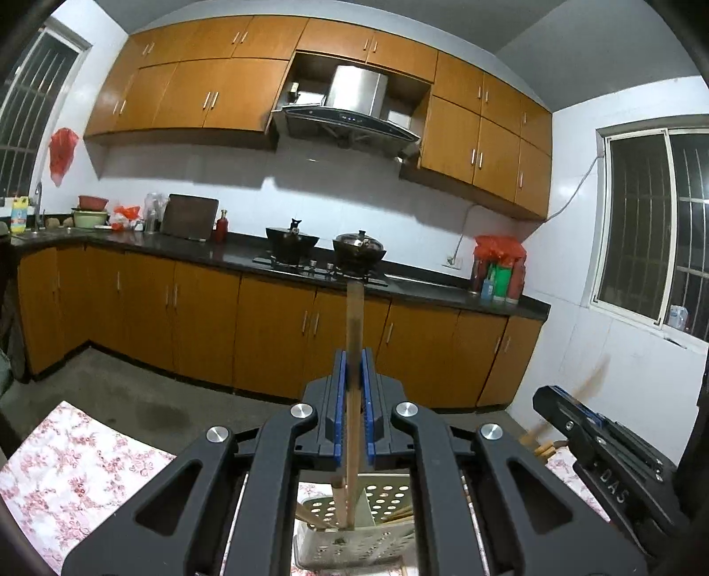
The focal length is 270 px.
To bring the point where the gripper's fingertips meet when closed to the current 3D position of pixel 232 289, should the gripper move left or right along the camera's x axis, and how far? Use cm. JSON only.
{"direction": "left", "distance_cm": 59.9}

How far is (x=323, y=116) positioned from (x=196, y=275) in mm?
1077

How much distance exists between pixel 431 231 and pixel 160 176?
83.22 inches

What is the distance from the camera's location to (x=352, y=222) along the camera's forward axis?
1848mm

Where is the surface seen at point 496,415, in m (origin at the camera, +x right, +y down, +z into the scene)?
(1.062, 0.948, 1.670)

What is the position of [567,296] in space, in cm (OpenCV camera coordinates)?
(142.7, 6.0, 141.9)

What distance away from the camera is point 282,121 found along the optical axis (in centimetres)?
138.2

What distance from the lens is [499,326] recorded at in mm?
1530

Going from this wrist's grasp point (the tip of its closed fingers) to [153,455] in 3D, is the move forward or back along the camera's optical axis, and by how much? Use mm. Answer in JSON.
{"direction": "forward", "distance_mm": 142}

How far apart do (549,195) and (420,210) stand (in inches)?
42.36

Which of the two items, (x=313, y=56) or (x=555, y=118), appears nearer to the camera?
(x=313, y=56)

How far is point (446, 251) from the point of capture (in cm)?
198.7

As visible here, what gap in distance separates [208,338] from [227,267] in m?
0.40

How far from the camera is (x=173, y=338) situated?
1.26 metres

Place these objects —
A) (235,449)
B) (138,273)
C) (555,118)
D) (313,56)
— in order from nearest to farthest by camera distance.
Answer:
(235,449)
(138,273)
(313,56)
(555,118)

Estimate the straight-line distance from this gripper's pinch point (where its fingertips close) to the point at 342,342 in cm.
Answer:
129.4

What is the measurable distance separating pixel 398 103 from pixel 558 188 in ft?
4.53

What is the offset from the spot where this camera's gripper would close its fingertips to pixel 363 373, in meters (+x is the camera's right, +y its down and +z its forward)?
(0.004, 0.000, -0.023)

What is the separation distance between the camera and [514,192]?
62.61 inches

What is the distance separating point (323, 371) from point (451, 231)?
1.38m

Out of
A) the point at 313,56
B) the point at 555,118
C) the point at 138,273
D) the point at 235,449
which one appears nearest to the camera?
the point at 235,449

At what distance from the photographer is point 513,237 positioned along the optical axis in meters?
2.04

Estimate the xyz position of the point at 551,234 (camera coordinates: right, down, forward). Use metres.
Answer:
(1.471, -0.396, 1.627)

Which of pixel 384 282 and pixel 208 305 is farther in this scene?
pixel 384 282

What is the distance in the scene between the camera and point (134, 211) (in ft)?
4.99

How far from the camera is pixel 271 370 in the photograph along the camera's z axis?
4.524ft

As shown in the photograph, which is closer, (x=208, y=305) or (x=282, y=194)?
(x=208, y=305)
